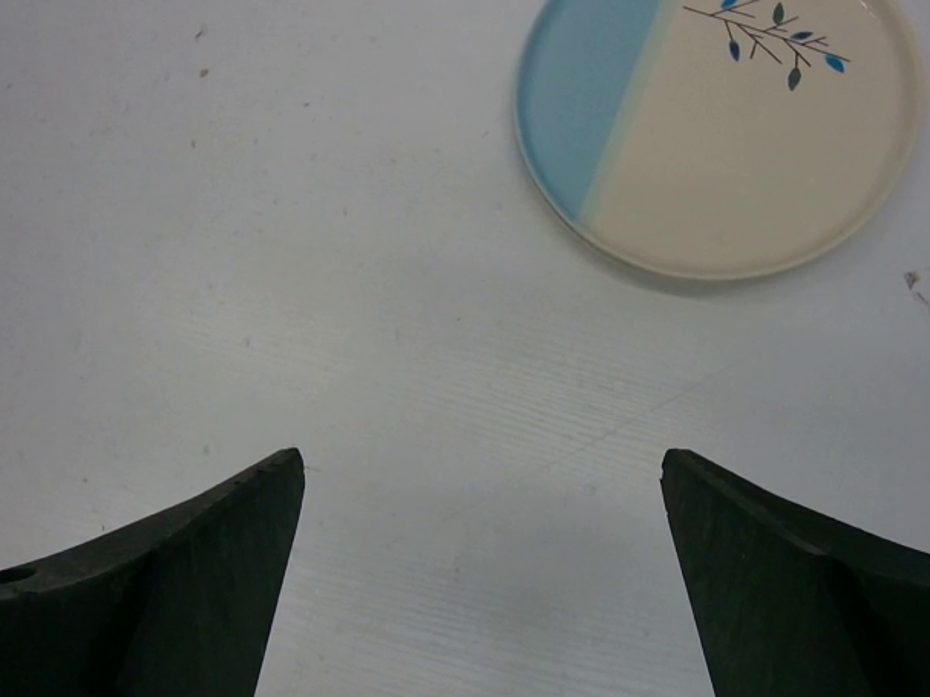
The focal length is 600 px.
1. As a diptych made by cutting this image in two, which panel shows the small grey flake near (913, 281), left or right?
right
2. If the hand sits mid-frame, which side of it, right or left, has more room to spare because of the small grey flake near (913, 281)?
left
